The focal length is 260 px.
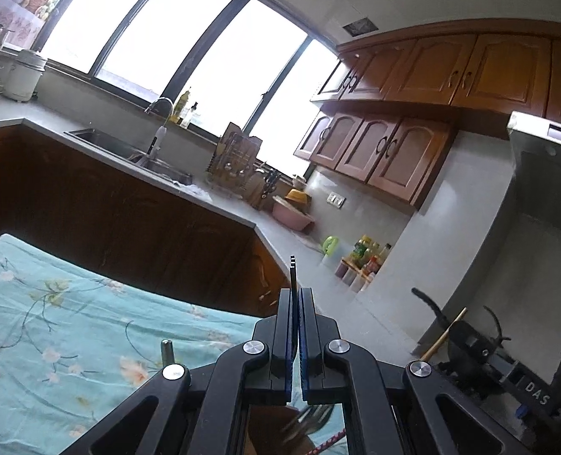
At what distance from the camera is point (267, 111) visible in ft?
6.252

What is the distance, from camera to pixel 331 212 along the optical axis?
71.54 inches

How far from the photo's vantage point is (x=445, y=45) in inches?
34.10

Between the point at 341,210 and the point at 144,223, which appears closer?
the point at 144,223

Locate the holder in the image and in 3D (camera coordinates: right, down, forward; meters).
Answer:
(274, 442), at (-0.011, 0.232, 0.209)

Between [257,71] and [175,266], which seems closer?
[175,266]

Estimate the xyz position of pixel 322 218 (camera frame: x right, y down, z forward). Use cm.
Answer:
(30.4, -6.4, 186.9)

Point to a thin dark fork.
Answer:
(292, 273)

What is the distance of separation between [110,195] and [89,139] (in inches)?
17.89

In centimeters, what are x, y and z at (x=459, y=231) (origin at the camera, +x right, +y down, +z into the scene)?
(64.9, 1.3, 78.3)

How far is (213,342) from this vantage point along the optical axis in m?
0.459

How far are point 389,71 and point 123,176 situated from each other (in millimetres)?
1481

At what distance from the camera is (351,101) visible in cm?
138.6

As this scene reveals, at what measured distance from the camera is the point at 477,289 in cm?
82.6

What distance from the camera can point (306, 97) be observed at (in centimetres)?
196.7

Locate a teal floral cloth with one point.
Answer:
[38,340]

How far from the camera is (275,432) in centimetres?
21.5

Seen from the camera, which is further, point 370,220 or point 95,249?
point 370,220

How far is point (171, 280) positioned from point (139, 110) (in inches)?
44.19

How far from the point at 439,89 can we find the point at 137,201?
4.794 feet
